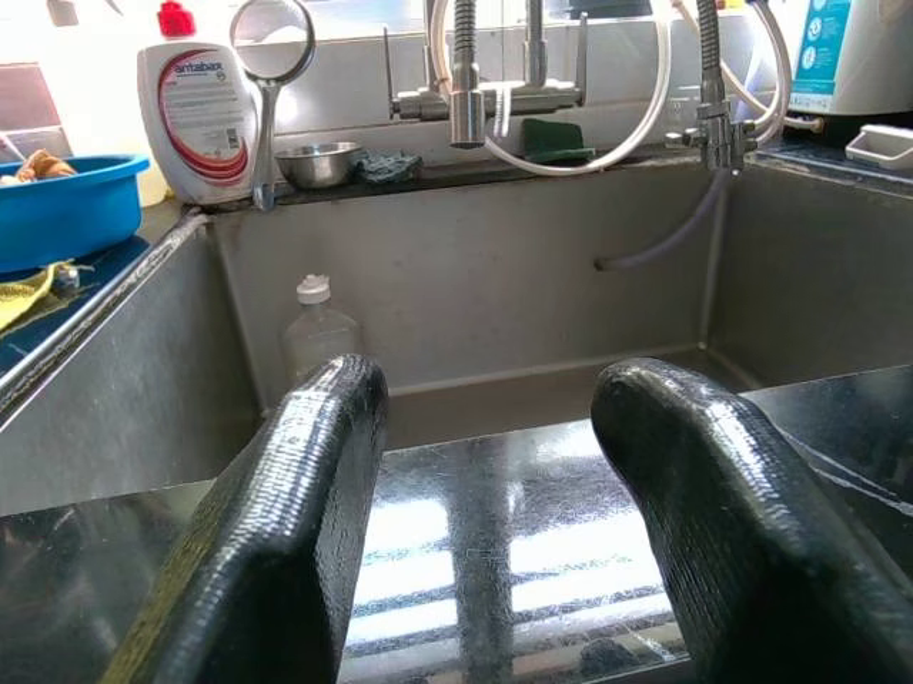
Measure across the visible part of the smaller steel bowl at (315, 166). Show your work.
Actual size ≈ 6.7 cm
Endpoints: (281, 170), (353, 162)
Apparent size = √((353 - 281)² + (170 - 162)²) = 72 px
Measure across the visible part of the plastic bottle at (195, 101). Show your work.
Actual size ≈ 8.9 cm
Endpoints: (143, 111), (249, 91)
Apparent size = √((249 - 143)² + (111 - 91)²) = 108 px
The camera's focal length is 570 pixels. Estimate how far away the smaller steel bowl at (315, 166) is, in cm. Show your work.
Depth = focal length · actual size / apparent size = 570 · 6.7 / 72 = 53.0 cm
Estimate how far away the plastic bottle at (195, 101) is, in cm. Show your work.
Depth = focal length · actual size / apparent size = 570 · 8.9 / 108 = 47.0 cm
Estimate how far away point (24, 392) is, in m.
0.232
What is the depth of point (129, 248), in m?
0.402
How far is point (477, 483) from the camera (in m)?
0.152
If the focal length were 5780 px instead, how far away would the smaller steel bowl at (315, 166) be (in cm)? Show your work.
Depth = focal length · actual size / apparent size = 5780 · 6.7 / 72 = 537.9 cm
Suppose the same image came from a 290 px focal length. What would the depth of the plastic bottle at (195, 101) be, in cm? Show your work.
Depth = focal length · actual size / apparent size = 290 · 8.9 / 108 = 23.9 cm
